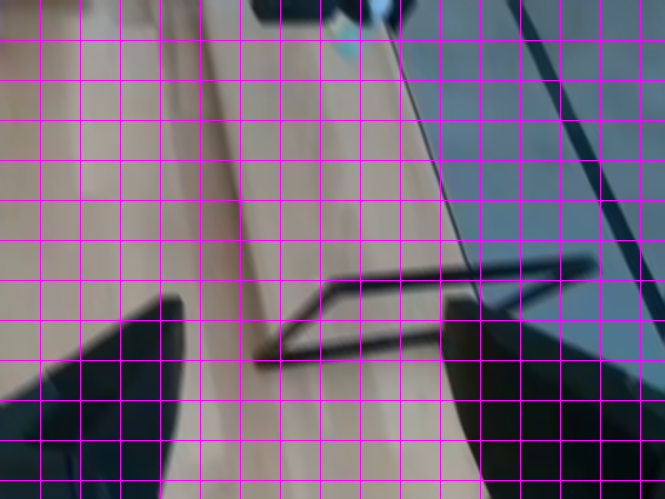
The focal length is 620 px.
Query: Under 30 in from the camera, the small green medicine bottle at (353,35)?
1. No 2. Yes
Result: 2
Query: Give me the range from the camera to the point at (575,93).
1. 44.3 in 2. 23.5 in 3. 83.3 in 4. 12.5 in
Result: 3
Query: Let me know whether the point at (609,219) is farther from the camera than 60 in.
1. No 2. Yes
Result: 2
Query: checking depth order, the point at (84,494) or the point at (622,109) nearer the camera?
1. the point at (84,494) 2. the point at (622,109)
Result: 1
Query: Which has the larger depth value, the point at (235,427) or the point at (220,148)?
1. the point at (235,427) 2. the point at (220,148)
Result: 2
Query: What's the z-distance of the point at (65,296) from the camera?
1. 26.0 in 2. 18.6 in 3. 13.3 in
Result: 2
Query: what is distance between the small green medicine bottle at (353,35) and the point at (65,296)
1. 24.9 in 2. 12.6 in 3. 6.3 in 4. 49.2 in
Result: 2
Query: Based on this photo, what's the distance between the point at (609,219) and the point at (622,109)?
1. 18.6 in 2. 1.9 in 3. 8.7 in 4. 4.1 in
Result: 1
